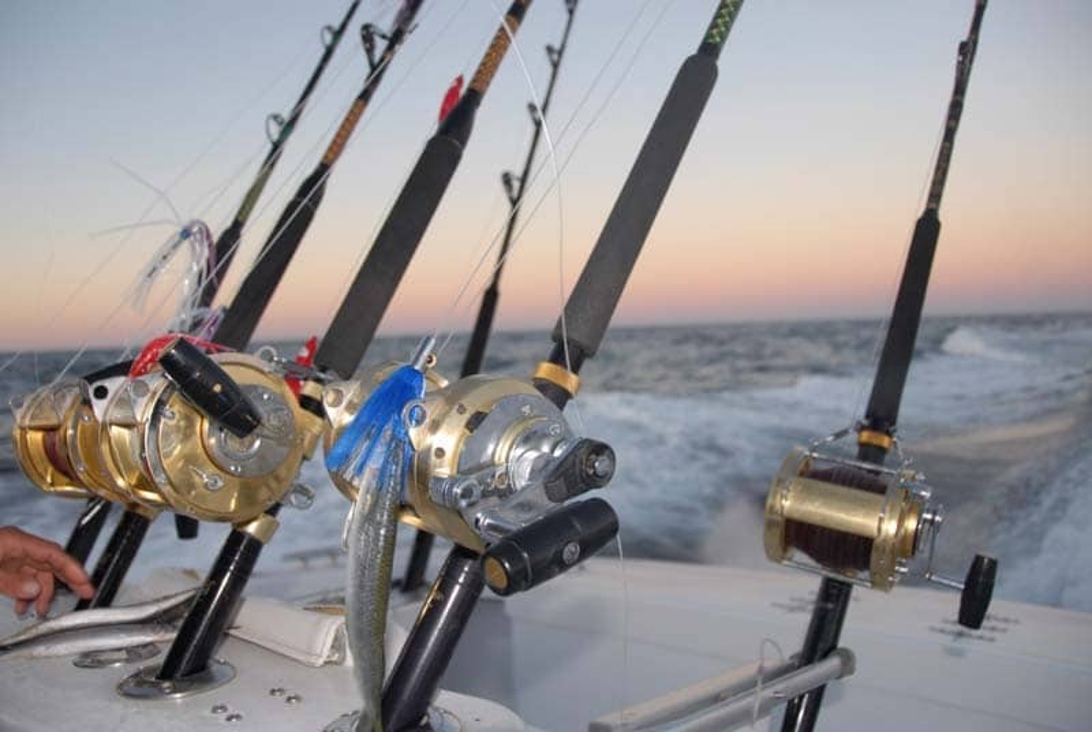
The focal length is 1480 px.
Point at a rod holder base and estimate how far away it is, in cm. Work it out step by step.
Position in the image: (178, 686)
Edges: (118, 690), (234, 673)
Span in the image = sqrt((234 - 118)^2 + (690 - 673)^2) = 117 px
True span ≈ 10.8 cm
Distance from the camera = focal length * true span / span in the image = 1480 * 10.8 / 117 = 136.6 cm
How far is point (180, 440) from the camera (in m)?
1.228
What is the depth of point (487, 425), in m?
1.065
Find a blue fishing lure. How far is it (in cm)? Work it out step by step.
Position in the image: (381, 430)
Edges: (354, 485), (429, 339)
Span in the image = sqrt((429 - 354)^2 + (485 - 339)^2) = 164 px
True span ≈ 11.7 cm
Distance from the camera = focal length * true span / span in the image = 1480 * 11.7 / 164 = 105.6 cm
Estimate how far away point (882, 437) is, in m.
1.614
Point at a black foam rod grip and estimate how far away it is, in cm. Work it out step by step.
Position in the image: (638, 208)
Edges: (572, 344), (706, 58)
Span in the image = sqrt((706 - 572)^2 + (344 - 58)^2) = 316 px
True span ≈ 29.9 cm
Distance from the camera = focal length * true span / span in the image = 1480 * 29.9 / 316 = 140.0 cm
